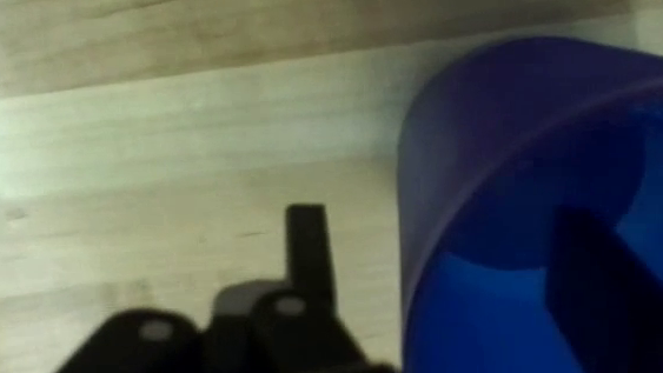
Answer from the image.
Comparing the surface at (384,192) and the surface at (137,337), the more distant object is the surface at (384,192).
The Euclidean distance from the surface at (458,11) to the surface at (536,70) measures 4.9 centimeters.
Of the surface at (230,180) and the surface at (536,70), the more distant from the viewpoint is the surface at (230,180).
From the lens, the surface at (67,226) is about 22.3 centimeters away.
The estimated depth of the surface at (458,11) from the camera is 20.8 centimeters.
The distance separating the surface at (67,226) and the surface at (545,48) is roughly 12.7 centimeters.
